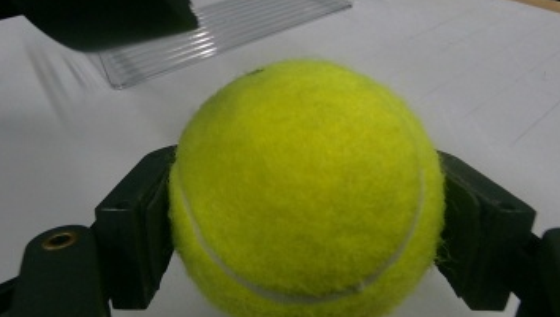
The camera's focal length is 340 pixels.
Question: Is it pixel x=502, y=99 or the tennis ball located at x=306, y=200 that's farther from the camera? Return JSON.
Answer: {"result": "pixel x=502, y=99"}

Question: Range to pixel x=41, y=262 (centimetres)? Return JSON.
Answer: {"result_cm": 5.6}

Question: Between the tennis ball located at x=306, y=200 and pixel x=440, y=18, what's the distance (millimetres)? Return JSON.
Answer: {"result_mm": 345}

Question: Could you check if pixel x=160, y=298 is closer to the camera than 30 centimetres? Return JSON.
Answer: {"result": true}

